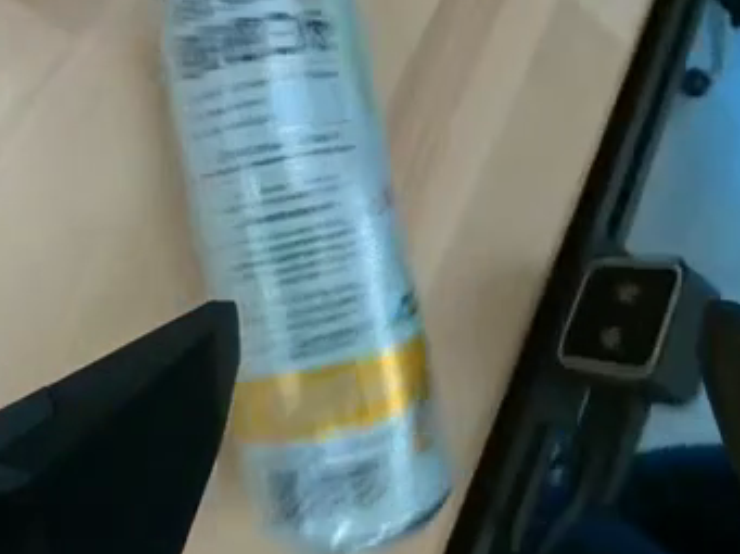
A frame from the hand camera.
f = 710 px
right of the claw: the can located at [268, 66]? True or false?
False.
Distance of the can located at [268, 66] from the lens? Tell me briefly.
0.178 meters.
How should the TCP move vertically in its camera image, up or down, to point straight at the can located at [268, 66]? Tell me briefly.
The gripper should go up.
